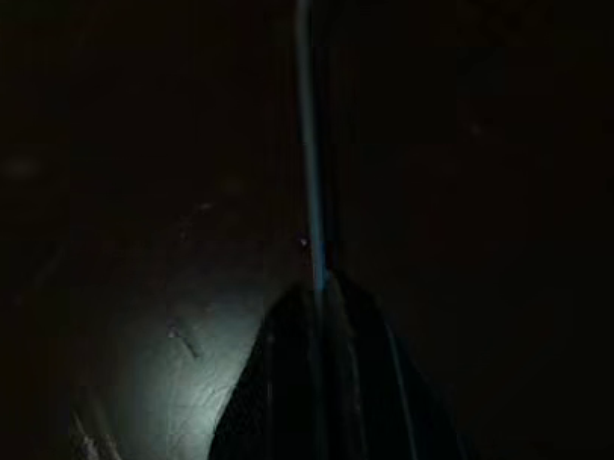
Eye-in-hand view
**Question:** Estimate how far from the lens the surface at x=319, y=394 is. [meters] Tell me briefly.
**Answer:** The distance from the camera to the surface at x=319, y=394 is 0.077m.

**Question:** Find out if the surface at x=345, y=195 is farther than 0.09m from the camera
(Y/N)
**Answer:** Y

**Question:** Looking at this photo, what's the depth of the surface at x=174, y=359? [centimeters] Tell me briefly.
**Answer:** The estimated depth of the surface at x=174, y=359 from the camera is 12.1cm.

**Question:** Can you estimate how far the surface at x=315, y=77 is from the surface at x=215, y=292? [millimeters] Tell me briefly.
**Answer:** The actual distance between the surface at x=215, y=292 and the surface at x=315, y=77 is close to 48mm.

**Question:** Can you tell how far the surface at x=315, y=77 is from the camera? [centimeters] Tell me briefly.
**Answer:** The camera is separated from the surface at x=315, y=77 by 12.4cm.

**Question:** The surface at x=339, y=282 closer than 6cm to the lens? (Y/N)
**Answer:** N

